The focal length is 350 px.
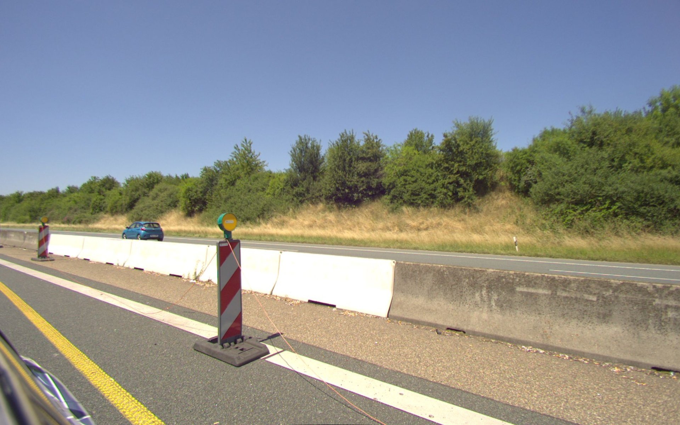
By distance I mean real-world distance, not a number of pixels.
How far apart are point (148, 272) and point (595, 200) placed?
23.9 m

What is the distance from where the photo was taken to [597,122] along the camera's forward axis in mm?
23613

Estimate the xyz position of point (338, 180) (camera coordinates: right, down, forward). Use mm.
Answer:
(397, -3026, 35164)

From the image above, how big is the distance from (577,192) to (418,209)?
469 inches

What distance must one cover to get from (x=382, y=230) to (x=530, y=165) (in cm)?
1199

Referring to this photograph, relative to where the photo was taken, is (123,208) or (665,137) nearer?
(665,137)

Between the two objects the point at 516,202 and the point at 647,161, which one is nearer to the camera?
the point at 647,161

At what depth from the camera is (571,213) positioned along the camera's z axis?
2175 cm

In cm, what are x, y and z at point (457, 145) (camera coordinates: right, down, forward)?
(1020, -530, 2937)

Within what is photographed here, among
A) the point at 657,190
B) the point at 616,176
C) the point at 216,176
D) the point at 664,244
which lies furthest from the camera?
the point at 216,176

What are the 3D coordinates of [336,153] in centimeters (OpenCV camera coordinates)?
(20, -563, 3569)

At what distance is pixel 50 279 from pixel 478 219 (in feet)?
81.7

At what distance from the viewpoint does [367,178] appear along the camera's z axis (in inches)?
1408

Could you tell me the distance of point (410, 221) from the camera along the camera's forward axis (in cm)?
2858

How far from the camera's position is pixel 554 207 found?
22.7 m

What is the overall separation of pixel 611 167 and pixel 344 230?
19.5 metres

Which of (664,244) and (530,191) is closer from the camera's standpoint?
(664,244)

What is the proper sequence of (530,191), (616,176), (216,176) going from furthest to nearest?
(216,176), (530,191), (616,176)

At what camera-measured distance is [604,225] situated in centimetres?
2005

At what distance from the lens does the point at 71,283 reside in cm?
787

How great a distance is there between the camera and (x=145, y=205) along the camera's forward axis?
5894 cm

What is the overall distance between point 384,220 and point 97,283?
24878 millimetres

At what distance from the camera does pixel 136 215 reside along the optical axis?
190 feet
